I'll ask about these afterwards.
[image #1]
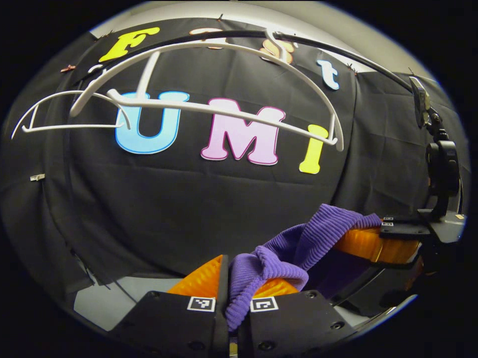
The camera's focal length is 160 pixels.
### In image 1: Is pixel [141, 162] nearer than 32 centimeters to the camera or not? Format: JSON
{"answer": false}

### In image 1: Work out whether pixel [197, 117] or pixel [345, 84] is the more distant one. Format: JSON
{"answer": "pixel [345, 84]"}

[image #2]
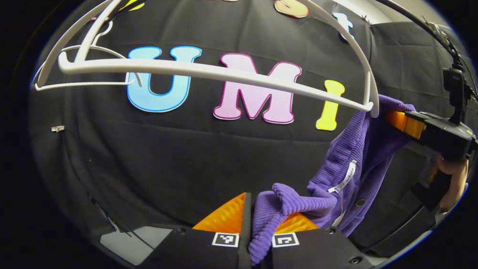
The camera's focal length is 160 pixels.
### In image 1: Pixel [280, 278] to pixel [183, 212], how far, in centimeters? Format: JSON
{"answer_cm": 57.3}

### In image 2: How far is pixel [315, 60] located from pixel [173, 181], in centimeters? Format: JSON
{"answer_cm": 85.6}

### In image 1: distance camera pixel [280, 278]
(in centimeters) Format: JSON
{"answer_cm": 9.1}

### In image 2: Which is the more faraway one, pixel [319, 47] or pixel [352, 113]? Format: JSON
{"answer": "pixel [352, 113]"}

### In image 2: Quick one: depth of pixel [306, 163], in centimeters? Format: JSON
{"answer_cm": 63.5}

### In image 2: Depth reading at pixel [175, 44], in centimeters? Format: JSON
{"answer_cm": 45.3}

